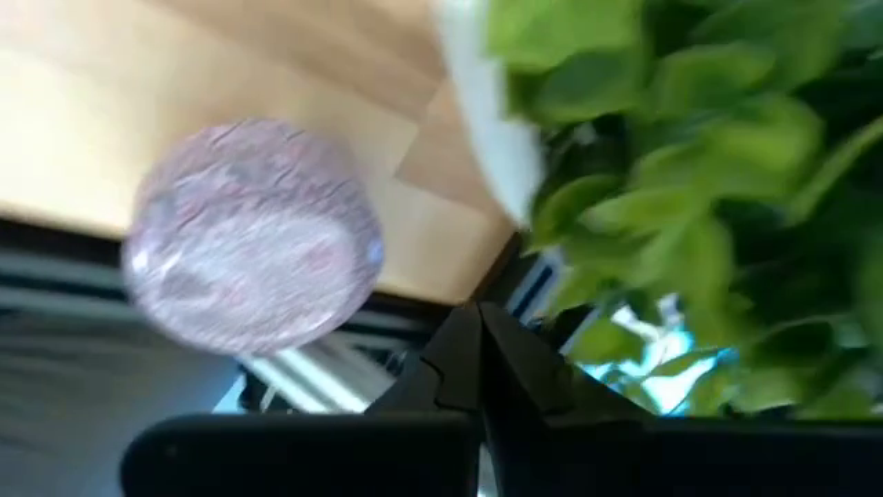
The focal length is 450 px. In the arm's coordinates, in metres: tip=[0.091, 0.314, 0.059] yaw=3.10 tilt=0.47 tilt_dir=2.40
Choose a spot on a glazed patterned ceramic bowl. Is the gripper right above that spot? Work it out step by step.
Glazed patterned ceramic bowl: at (253, 249)
Spot straight below the gripper: (398, 185)
Offset right in the image ≈ -0.049 m
Offset up in the image ≈ 0.013 m, ignoring height (the point only appears below the landing spot because of the viewpoint)
Image right, in the arm's axes = (cos(yaw), sin(yaw)) = (cos(3.10), sin(3.10)) = (-0.999, 0.042)
Image up, in the arm's axes = (-sin(yaw), cos(yaw)) = (-0.042, -0.999)
Move = offset right × image right + offset up × image up = -0.049 × (-0.999, 0.042) + 0.013 × (-0.042, -0.999) = (0.048, -0.015) m
Goal = tip + move = (0.091, 0.314) + (0.048, -0.015) = (0.139, 0.299) m
Length of the move = √(0.048² + (-0.015)²) = 0.050 m
Lined up (within 0.02 m)? 0.050 ≥ 0.02, so no
